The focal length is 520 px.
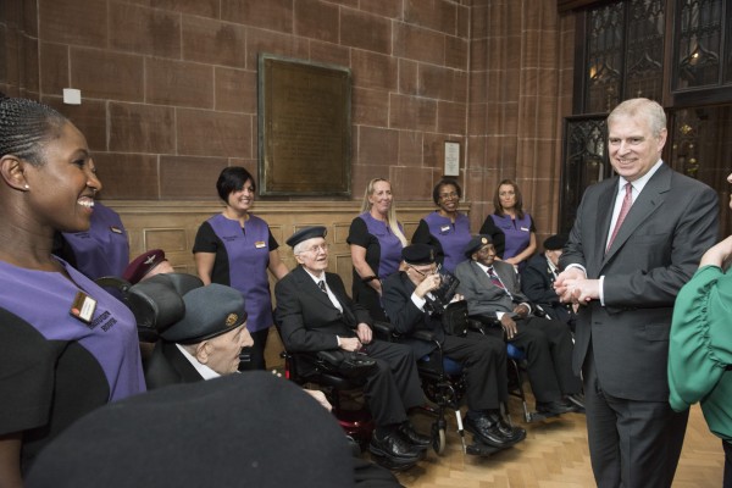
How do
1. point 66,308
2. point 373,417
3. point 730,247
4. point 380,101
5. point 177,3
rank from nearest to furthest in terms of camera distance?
point 66,308, point 730,247, point 373,417, point 177,3, point 380,101

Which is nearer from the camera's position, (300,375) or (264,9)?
(300,375)

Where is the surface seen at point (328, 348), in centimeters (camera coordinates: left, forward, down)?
(22, 309, 62)

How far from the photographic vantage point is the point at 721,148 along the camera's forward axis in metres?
8.58

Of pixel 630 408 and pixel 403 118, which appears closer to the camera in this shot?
pixel 630 408

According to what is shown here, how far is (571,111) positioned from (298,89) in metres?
3.19

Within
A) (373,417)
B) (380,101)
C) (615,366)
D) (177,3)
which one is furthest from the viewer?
(380,101)

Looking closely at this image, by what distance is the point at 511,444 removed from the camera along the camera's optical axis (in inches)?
129

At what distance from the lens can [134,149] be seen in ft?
13.6

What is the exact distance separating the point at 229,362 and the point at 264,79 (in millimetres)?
3578

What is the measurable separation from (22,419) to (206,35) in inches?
166

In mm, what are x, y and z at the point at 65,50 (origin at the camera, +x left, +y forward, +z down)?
(2156, 3754, -1386)

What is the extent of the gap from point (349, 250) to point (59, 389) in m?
4.42

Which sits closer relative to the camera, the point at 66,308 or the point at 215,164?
the point at 66,308

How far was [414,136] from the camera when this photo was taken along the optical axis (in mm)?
5918

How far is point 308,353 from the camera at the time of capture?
123 inches

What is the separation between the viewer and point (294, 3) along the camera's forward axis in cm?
488

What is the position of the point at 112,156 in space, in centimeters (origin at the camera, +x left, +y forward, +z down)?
(195, 404, -67)

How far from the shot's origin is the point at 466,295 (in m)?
4.09

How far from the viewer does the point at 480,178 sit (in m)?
6.35

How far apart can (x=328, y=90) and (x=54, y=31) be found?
2319mm

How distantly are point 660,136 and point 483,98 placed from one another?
14.9 feet

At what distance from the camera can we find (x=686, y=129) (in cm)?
889
